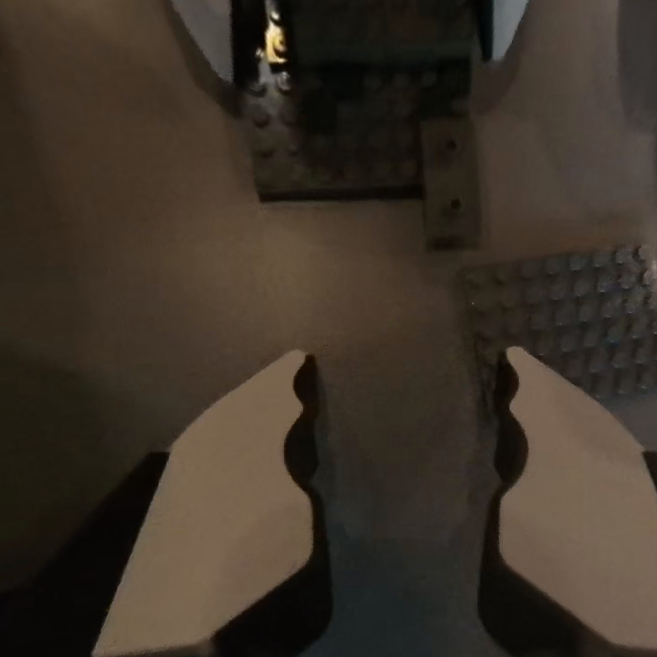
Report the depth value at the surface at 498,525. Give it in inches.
2.8in.

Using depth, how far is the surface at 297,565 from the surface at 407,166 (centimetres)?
11.9cm.

